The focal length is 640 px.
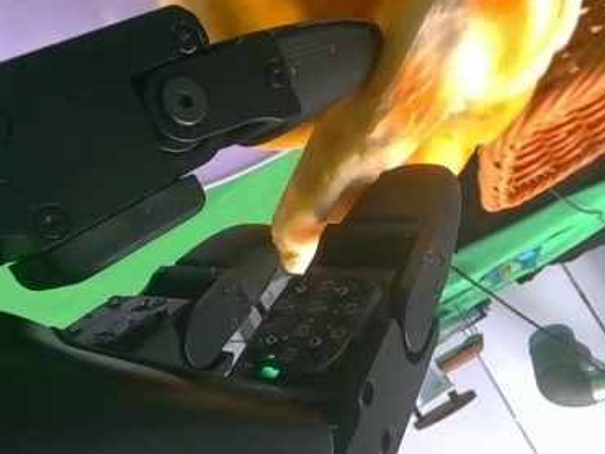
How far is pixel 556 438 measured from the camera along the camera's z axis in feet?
5.887

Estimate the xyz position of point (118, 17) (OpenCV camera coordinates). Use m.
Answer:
(-0.055, -0.063, 0.195)

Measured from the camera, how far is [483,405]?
6.153 ft

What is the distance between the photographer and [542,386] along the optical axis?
1365mm

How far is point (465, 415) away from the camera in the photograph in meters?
1.872

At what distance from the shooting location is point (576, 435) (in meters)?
1.772

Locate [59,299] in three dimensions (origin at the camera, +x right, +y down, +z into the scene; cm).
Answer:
(-13.5, 4.1, 35.9)

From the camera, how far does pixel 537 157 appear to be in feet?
1.223

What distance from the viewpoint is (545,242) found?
0.876m

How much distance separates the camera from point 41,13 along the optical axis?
18.1cm

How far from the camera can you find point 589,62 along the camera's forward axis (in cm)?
23.1
